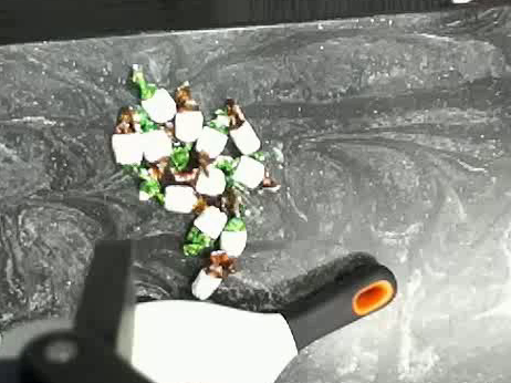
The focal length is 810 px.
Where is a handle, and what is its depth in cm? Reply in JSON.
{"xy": [362, 290], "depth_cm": 64.1}
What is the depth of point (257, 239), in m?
0.640
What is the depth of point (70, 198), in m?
0.599
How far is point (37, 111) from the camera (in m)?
0.579
